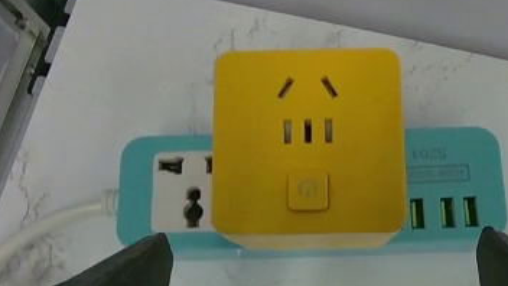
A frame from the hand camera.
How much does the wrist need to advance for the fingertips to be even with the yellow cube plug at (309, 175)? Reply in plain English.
That'd be 29 millimetres.
